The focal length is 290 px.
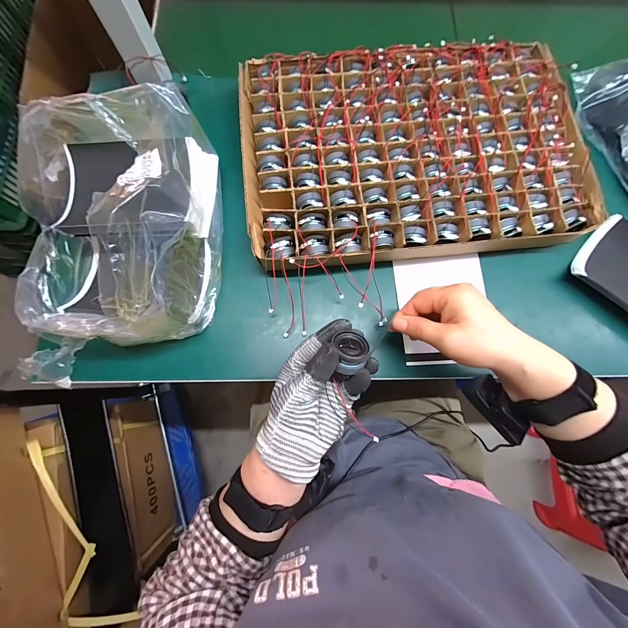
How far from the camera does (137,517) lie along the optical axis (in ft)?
2.197

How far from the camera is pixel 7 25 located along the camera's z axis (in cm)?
68.4

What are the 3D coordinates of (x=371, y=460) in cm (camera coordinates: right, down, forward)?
(7.7, 19.7, 39.0)

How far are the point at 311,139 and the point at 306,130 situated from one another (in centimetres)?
1.5

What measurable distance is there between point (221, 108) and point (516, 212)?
43.4 centimetres

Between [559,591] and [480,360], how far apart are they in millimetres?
155

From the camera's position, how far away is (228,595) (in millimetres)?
249

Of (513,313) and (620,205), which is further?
(620,205)

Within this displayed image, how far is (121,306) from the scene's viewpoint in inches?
10.20

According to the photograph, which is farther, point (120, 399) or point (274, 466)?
point (120, 399)

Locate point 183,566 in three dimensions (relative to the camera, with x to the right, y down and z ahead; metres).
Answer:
(-0.117, 0.228, 0.261)

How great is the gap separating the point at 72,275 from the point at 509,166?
21.37 inches

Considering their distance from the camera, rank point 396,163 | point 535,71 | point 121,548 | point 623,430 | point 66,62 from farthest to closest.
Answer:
point 66,62, point 121,548, point 535,71, point 396,163, point 623,430

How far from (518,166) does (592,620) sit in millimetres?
424

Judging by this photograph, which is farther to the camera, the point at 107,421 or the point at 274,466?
the point at 107,421

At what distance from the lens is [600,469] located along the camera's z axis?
0.787 ft

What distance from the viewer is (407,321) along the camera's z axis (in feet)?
0.947

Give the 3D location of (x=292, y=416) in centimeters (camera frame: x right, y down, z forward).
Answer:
(-1.9, 8.8, 24.9)

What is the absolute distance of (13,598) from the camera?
41.1 cm

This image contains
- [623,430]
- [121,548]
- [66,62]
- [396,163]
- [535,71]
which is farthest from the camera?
[66,62]

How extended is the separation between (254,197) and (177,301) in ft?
0.536

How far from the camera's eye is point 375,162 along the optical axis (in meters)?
0.361

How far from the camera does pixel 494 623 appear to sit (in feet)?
0.562
